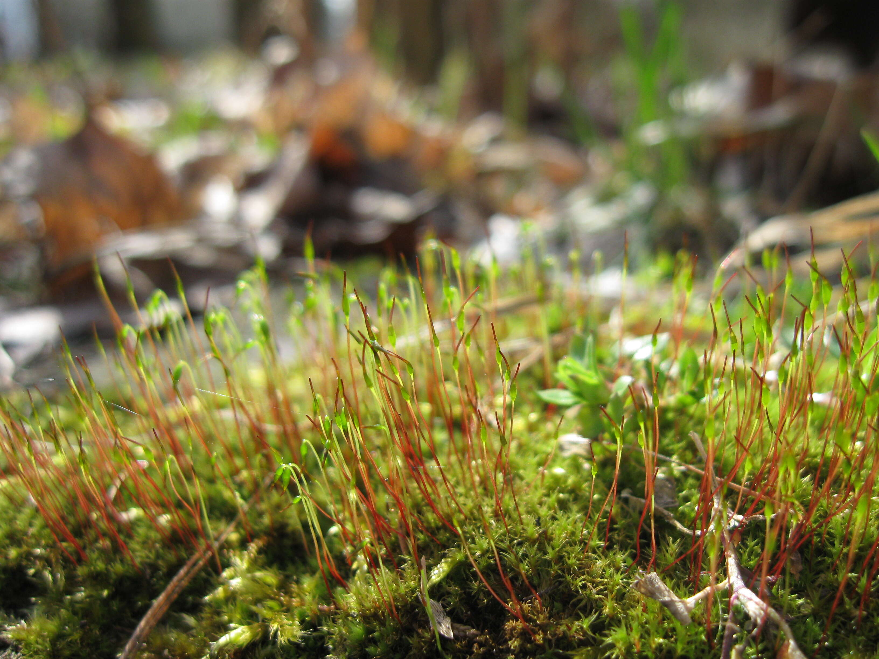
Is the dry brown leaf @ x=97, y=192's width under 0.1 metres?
yep
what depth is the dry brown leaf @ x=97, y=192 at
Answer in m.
The dry brown leaf @ x=97, y=192 sits about 0.319 metres away.
